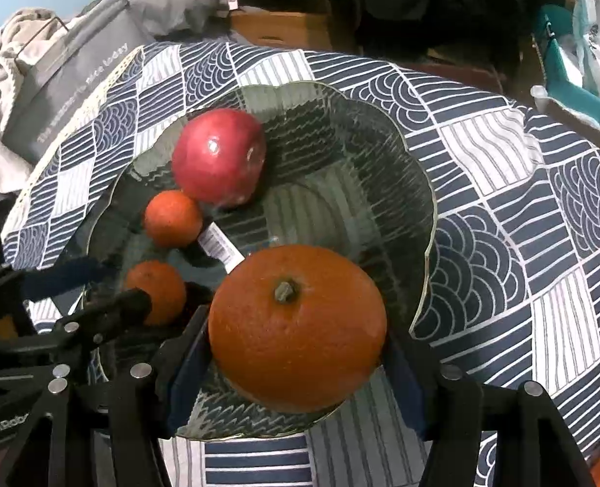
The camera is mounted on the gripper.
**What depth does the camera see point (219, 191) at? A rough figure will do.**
Approximately 0.19 m.

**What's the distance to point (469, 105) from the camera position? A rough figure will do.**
About 0.19 m from the camera.

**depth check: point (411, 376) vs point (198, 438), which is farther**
I'd go with point (198, 438).

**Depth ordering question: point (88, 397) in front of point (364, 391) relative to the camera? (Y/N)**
Y

